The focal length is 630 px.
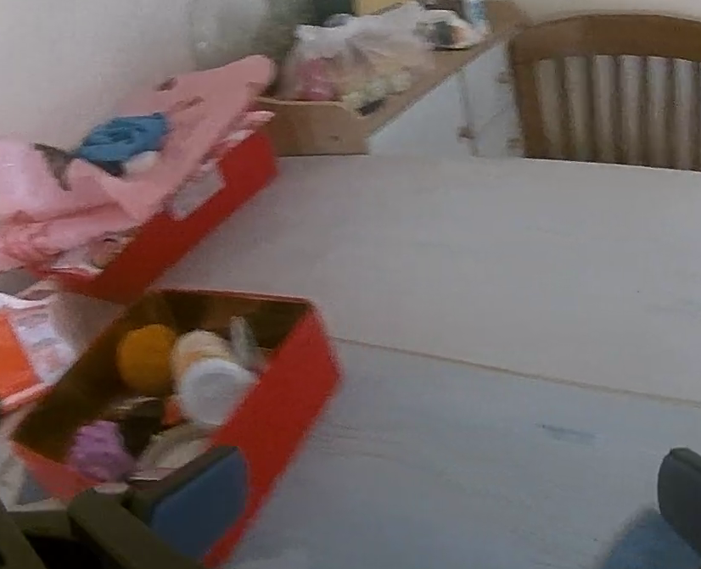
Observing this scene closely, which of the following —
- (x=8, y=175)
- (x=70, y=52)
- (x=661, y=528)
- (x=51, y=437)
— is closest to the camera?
(x=661, y=528)

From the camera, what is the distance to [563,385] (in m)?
0.380

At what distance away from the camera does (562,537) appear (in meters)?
0.293

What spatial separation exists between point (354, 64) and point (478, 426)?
613mm

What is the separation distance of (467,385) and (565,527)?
129 millimetres

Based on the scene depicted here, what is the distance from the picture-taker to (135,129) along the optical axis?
0.619 meters

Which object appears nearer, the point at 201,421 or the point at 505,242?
the point at 201,421

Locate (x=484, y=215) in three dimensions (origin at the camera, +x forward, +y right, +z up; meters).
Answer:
(0.583, 0.125, 0.065)

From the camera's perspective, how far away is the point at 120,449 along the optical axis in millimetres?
383

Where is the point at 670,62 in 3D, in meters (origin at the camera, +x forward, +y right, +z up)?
(0.984, 0.562, 0.412)

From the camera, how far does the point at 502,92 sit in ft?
3.651

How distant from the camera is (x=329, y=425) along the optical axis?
16.25 inches

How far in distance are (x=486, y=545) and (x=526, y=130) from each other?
1041 mm

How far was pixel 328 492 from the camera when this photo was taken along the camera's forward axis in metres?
0.366

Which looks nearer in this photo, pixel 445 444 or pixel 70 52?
pixel 445 444

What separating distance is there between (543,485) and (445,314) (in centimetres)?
18.0

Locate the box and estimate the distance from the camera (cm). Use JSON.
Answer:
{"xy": [266, 423], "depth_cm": 37.2}

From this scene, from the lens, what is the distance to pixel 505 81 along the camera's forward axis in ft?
3.658
